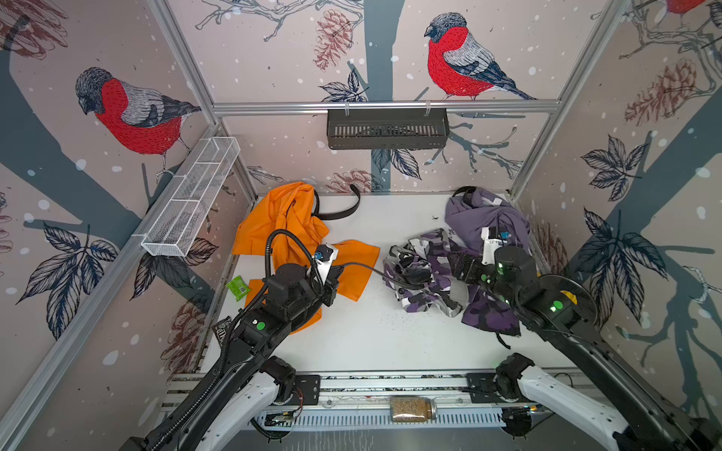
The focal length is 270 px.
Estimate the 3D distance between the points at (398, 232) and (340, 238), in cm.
22.8
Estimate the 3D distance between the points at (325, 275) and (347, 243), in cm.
41.9
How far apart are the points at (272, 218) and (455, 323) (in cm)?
74.5
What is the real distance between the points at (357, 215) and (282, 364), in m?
0.63
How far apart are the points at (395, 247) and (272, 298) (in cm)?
46.0
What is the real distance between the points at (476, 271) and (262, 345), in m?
0.48
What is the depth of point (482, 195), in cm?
118.0
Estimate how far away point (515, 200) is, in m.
1.27
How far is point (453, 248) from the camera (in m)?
0.98
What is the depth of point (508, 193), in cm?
126.7
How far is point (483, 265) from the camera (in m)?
0.63
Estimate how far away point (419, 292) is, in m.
0.75
